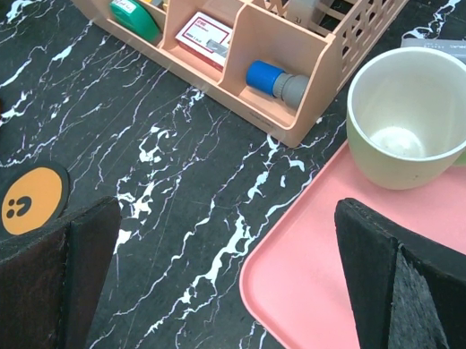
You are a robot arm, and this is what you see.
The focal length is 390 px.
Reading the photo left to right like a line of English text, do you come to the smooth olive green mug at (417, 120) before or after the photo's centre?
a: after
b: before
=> a: after
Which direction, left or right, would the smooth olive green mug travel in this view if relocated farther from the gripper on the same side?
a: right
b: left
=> a: right
